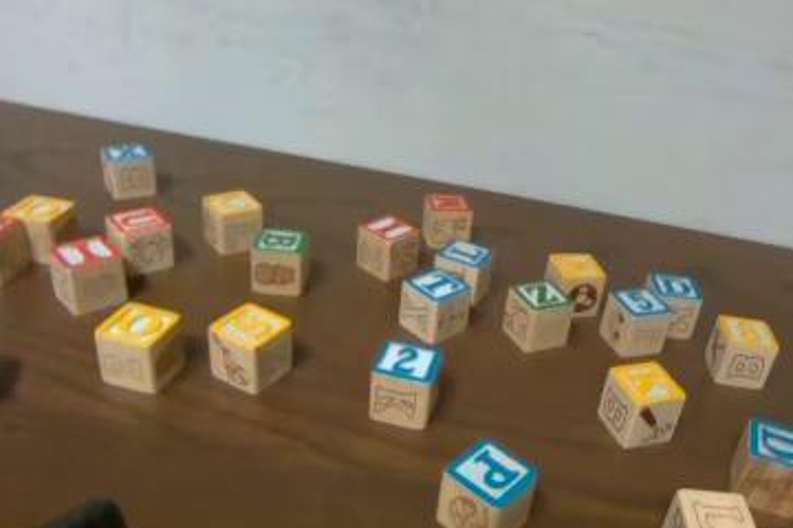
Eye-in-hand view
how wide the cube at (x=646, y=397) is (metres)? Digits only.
0.045
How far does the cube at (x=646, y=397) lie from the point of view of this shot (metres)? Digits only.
0.360
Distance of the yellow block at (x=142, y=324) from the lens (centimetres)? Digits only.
34.9
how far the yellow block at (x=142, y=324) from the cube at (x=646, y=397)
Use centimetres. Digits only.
25.2
